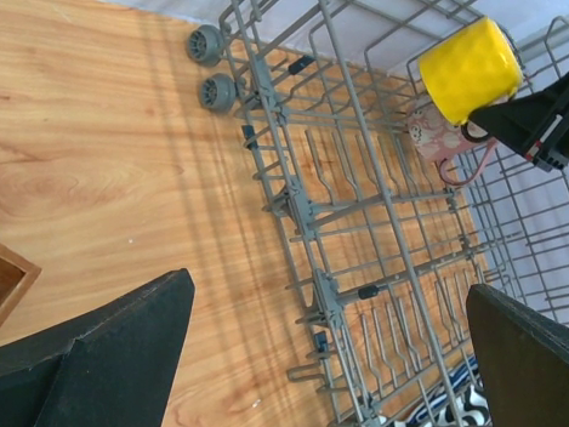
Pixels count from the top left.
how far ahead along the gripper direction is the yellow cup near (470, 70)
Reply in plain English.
The along-axis distance from the fingertips to the yellow cup near (470, 70) works out to 0.357 meters.
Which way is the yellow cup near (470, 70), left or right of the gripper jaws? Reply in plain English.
For alignment with the yellow cup near (470, 70), the direction of travel is right.
